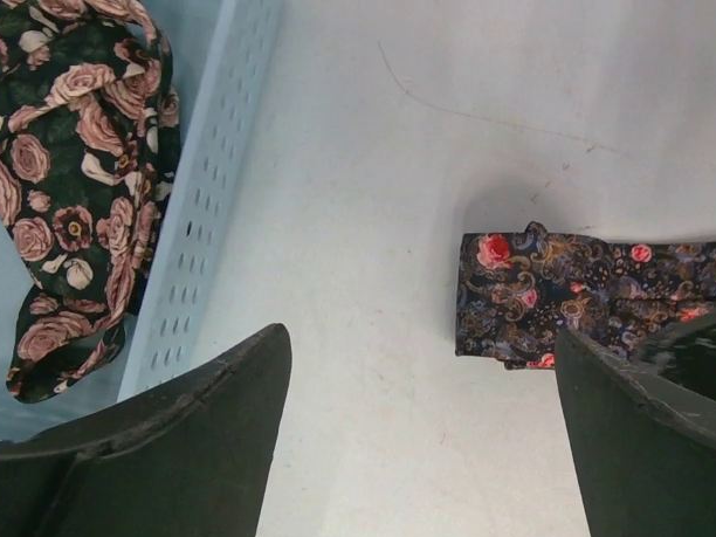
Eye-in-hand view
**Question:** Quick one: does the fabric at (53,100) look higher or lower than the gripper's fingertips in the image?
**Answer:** Higher.

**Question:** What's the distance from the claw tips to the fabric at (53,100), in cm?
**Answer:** 23.2 centimeters.

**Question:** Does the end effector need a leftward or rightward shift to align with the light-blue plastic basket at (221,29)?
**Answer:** Left.

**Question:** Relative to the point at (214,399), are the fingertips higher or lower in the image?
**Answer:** Higher.

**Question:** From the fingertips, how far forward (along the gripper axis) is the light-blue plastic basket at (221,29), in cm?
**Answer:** 12.3 centimeters.

